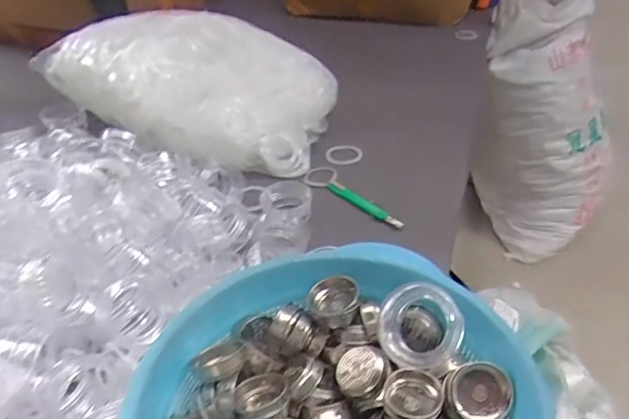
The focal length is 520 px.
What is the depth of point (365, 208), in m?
0.718
